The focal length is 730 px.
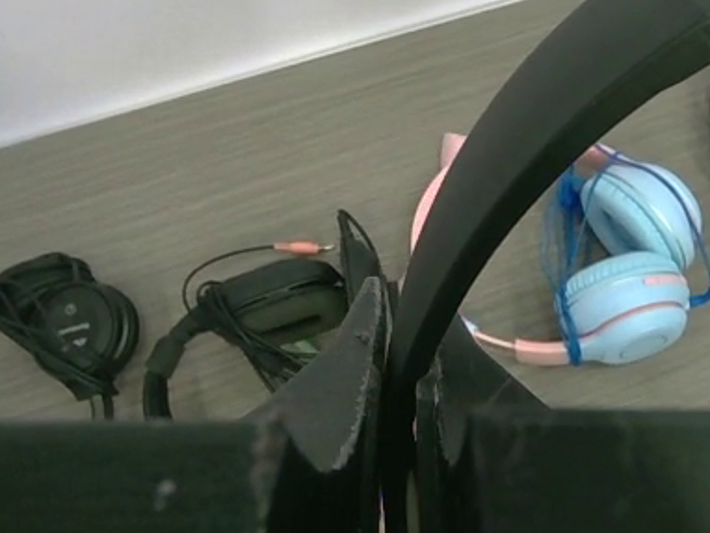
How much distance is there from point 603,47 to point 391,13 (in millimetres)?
607

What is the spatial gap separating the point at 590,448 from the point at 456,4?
67.2cm

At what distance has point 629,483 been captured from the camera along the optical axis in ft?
0.106

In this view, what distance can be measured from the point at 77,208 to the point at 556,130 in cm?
60.4

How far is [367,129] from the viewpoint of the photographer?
0.616 metres

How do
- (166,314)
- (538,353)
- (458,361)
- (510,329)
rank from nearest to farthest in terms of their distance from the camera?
(458,361) < (538,353) < (510,329) < (166,314)

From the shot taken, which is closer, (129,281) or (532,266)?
(532,266)

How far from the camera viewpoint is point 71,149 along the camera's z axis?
0.648 metres

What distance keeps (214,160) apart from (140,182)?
0.064 meters

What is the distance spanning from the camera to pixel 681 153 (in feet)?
1.863

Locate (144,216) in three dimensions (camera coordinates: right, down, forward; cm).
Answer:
(-17.1, -4.2, 61.1)

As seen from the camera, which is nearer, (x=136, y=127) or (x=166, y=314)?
(x=166, y=314)

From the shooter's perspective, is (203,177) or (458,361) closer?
(458,361)

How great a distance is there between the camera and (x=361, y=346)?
109mm

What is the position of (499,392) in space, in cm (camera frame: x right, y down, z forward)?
(1.8, 1.6, 9.1)

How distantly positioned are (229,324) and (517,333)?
20.4 centimetres

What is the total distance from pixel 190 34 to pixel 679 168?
0.418m

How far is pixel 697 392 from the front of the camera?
1.626 ft

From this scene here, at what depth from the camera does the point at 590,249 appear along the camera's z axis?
53.6 centimetres

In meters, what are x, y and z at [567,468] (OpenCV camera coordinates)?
(0.010, 0.010, 0.034)

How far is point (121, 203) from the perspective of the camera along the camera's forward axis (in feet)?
2.032

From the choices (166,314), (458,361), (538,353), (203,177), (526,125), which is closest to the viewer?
(526,125)

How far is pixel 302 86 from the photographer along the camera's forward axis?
643 mm
